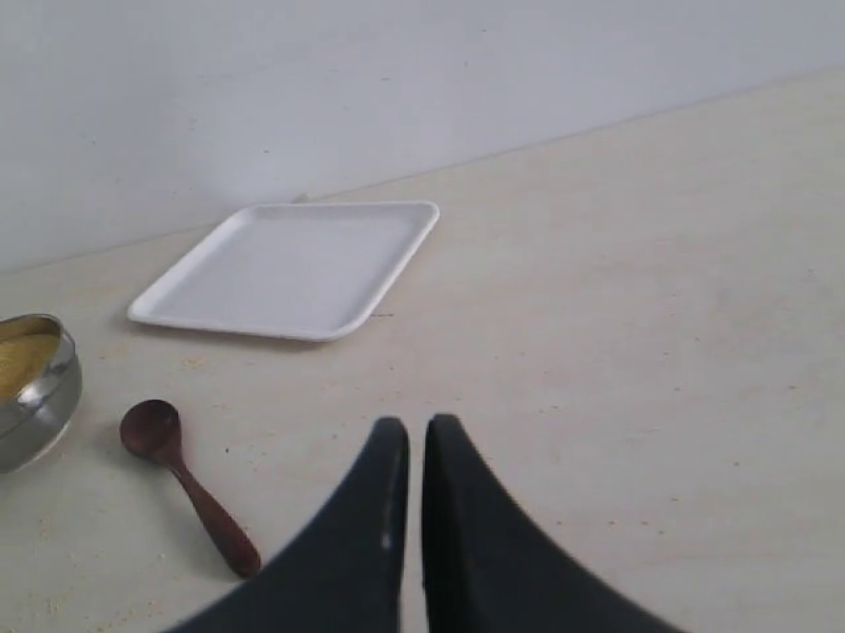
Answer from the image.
Where does the spoon sit, left or right, with respect to the gripper?
Answer: Left
Where does the shiny metal bowl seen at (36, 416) sit, left or right, with respect to the gripper?
Answer: Left
Compute the depth of the shiny metal bowl in camera coordinates. Report lengths in mm.
Answer: 449 mm
